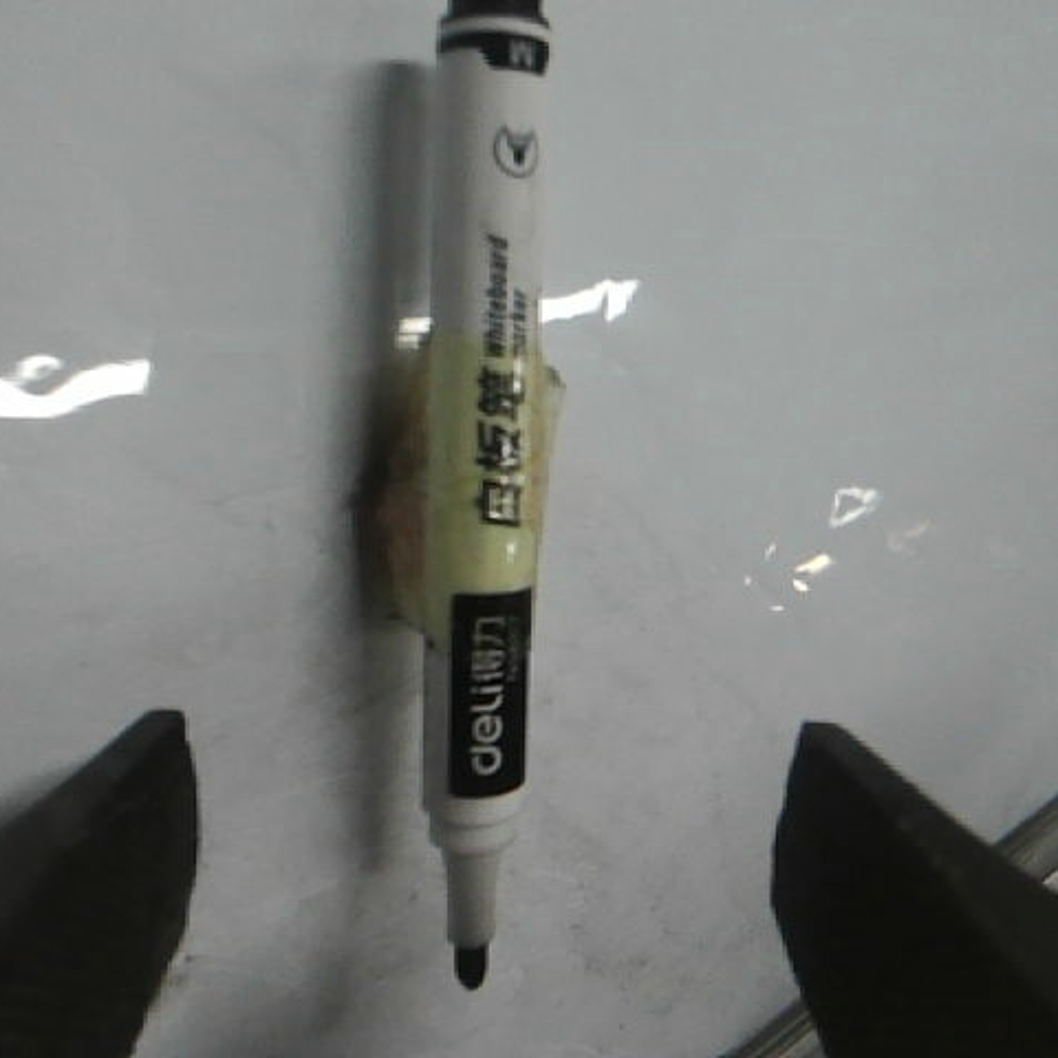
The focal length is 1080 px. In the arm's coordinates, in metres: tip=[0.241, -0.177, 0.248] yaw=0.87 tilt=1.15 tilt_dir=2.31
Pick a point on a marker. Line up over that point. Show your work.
Marker: at (483, 483)
Going straight down, the gripper lands at: (324, 1031)
Offset right in the picture ≈ -0.004 m
Offset up in the picture ≈ 0.039 m
Picture right, in the arm's axes = (cos(yaw), sin(yaw)) = (cos(0.87), sin(0.87)) = (0.645, 0.764)
Picture up, in the arm's axes = (-sin(yaw), cos(yaw)) = (-0.764, 0.645)
Move = offset right × picture right + offset up × picture up = -0.004 × (0.645, 0.764) + 0.039 × (-0.764, 0.645) = (-0.032, 0.022) m
Target = tip + move = (0.241, -0.177) + (-0.032, 0.022) = (0.209, -0.155) m
Distance to move = √((-0.032)² + 0.022²) = 0.039 m
Lined up to begin with (within 0.02 m)? 0.039 ≥ 0.02, so no
